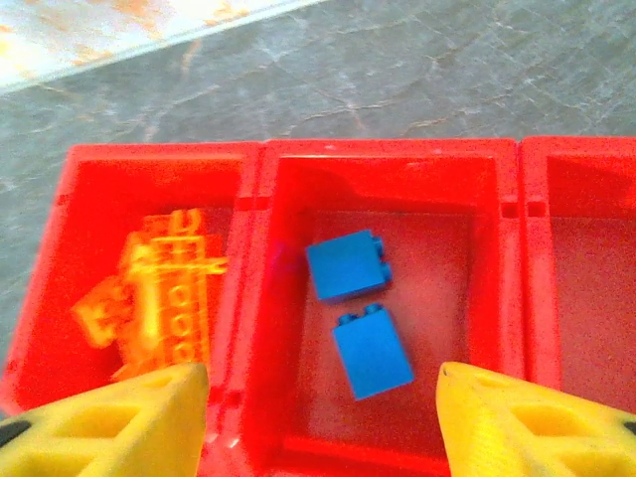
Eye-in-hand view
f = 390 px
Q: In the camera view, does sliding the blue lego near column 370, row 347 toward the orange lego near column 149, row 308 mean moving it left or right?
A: left
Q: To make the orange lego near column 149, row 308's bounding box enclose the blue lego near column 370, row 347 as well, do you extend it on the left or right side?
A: right
